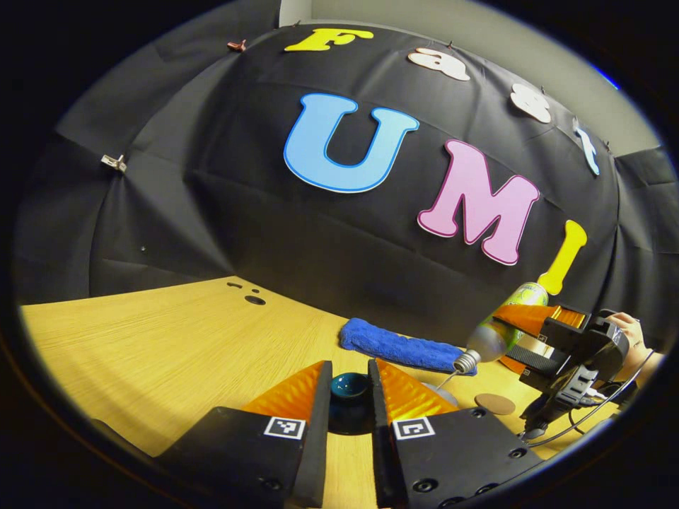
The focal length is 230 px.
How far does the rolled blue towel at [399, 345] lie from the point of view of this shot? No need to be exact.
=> 45 centimetres
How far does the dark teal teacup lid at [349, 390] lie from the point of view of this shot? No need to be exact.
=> 11 centimetres
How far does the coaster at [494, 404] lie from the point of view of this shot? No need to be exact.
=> 25 centimetres
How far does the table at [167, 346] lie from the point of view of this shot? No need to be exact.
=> 19 centimetres
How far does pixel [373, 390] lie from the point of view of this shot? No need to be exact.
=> 10 centimetres
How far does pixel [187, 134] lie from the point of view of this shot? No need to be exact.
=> 44 centimetres
